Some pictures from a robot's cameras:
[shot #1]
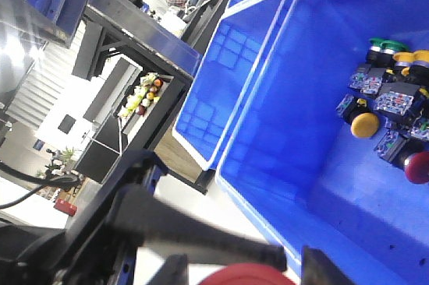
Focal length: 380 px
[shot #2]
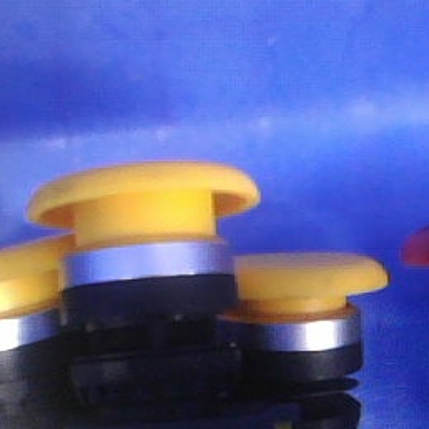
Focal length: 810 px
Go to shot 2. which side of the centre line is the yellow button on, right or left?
left
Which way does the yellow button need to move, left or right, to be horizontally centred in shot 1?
left
